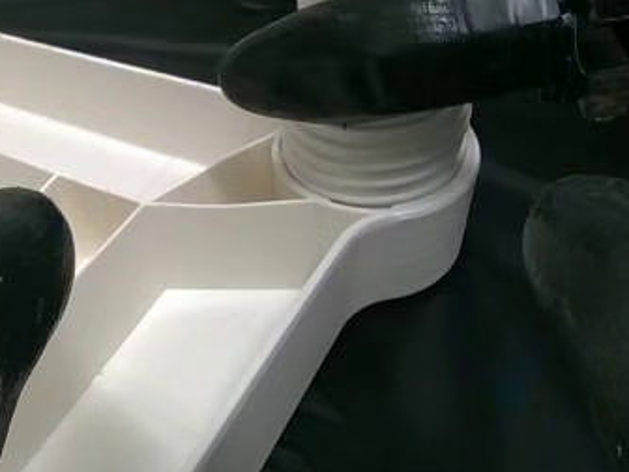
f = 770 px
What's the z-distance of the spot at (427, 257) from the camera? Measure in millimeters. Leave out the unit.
195
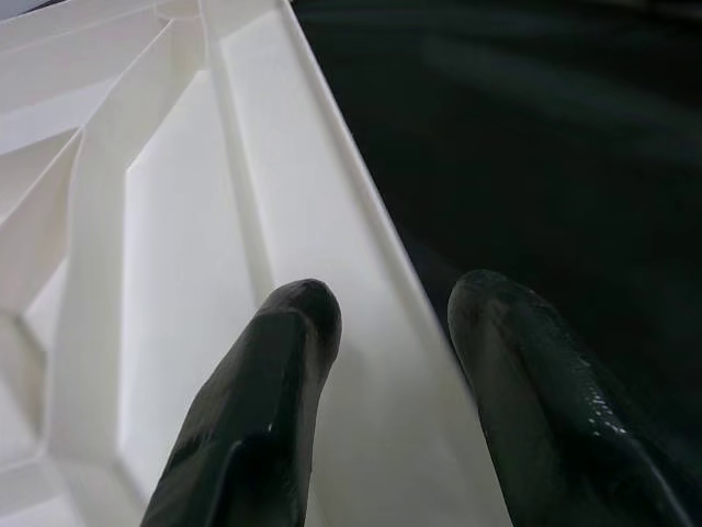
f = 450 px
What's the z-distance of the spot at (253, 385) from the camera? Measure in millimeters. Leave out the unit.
63
